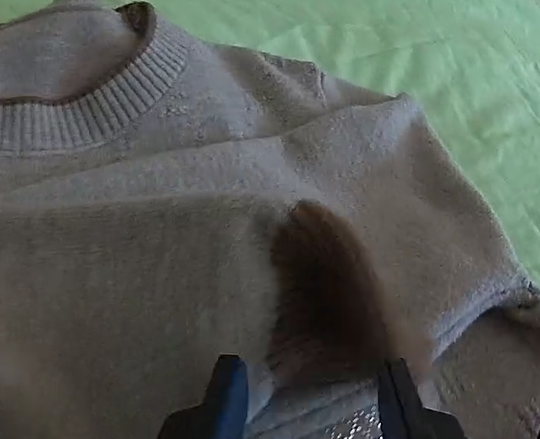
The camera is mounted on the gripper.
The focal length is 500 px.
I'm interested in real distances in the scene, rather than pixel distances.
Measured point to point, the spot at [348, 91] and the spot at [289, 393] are 208 millimetres apart.
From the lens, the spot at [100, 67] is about 225 millimetres away.
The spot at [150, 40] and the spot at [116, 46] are 18 millimetres apart.
